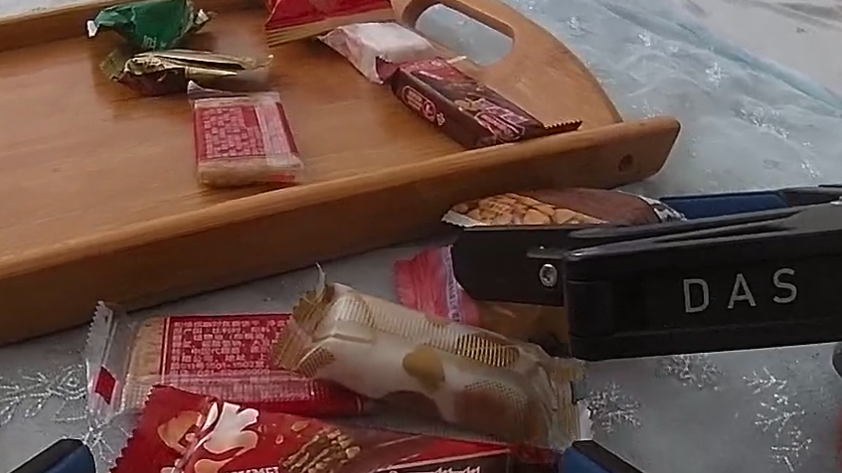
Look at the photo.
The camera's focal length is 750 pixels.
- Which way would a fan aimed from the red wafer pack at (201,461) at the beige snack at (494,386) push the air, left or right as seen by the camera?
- right
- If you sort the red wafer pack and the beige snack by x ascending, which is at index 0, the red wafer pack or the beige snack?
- the red wafer pack
